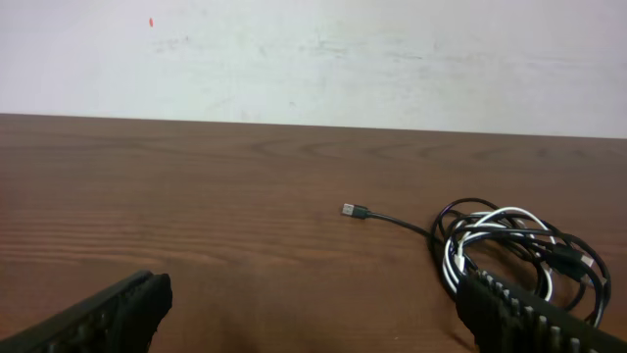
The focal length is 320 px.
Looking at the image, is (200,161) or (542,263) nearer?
(542,263)

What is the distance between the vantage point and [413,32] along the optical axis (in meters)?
0.539

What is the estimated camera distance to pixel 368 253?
0.340m

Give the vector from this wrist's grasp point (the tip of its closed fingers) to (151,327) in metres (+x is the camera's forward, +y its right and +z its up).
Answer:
(-0.012, -0.043, -0.006)

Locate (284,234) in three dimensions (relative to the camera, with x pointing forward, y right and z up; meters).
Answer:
(0.354, -0.035, -0.064)

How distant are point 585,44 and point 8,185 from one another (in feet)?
3.054

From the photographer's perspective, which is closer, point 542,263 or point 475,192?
point 542,263

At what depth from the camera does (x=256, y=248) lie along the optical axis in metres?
0.333

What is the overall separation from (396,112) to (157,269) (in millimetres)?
483

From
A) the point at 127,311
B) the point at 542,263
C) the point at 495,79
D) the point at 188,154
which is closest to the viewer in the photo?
the point at 127,311

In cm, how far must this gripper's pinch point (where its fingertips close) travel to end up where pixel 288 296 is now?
20.6

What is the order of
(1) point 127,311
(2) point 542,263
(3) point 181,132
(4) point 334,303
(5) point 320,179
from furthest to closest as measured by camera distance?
(3) point 181,132, (5) point 320,179, (2) point 542,263, (4) point 334,303, (1) point 127,311

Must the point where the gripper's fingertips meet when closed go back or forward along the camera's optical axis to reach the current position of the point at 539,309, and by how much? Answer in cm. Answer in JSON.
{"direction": "back", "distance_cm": 2.7}

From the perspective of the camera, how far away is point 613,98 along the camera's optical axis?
64.8cm

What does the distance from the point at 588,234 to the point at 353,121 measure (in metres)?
0.390

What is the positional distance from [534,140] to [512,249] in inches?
16.91

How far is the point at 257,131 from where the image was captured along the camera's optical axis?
567 mm

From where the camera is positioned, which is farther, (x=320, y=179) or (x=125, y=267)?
(x=320, y=179)

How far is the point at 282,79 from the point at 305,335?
427mm

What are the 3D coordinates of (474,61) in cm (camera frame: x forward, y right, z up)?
(57.4, 28.8, 21.1)

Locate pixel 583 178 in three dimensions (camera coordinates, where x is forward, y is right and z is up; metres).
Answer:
(0.526, 0.447, -0.003)

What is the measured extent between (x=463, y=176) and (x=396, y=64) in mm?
227

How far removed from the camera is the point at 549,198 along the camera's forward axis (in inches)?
18.23

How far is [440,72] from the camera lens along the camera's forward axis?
57.8 cm

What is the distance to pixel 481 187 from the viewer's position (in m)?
0.473

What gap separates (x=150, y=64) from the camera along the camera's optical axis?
525mm

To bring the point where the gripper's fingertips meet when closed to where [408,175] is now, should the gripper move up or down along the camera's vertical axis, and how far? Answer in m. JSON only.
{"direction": "up", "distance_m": 0.037}
